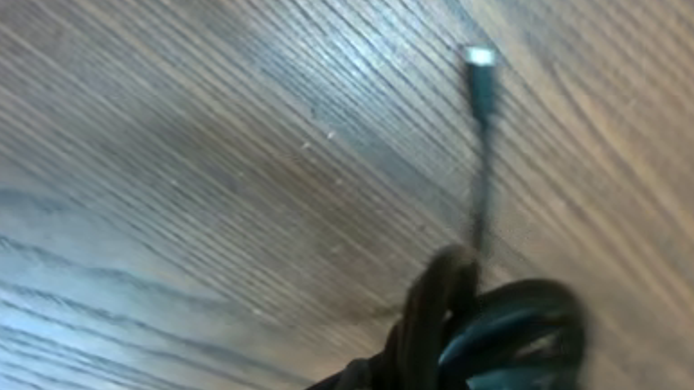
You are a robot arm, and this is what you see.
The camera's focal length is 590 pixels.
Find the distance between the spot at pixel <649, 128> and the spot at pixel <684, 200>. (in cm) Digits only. 4.5
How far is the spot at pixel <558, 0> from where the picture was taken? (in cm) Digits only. 23.5
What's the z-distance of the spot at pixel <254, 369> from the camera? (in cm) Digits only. 25.7
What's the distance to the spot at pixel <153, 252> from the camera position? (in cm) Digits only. 23.6
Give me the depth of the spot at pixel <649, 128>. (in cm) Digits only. 25.9
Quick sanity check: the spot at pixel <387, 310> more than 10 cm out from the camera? yes
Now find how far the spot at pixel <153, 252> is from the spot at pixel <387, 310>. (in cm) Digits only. 10.0
